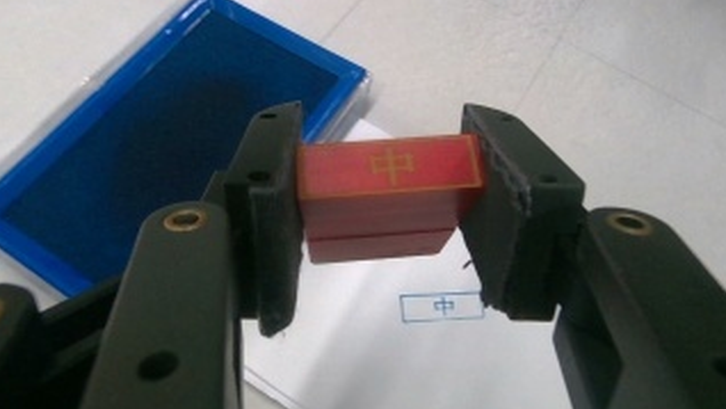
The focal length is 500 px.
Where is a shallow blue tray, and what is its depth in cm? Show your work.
Pixel: (160, 142)
Opposite edges: (37, 274), (294, 34)
Size in the image = √((294 − 37)² + (274 − 34)²) = 352 px
Physical size ≈ 13.1 cm
Depth = focal length × physical size / size in the image = 500 × 13.1 / 352 = 18.6 cm
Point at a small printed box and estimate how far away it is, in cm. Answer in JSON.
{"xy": [444, 305], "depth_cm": 17.7}
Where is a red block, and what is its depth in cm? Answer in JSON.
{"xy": [389, 183], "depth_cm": 9.7}
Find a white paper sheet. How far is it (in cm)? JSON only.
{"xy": [457, 387], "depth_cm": 16.5}
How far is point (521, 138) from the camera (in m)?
0.096
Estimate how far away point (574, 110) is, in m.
0.222
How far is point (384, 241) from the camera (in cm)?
11.4
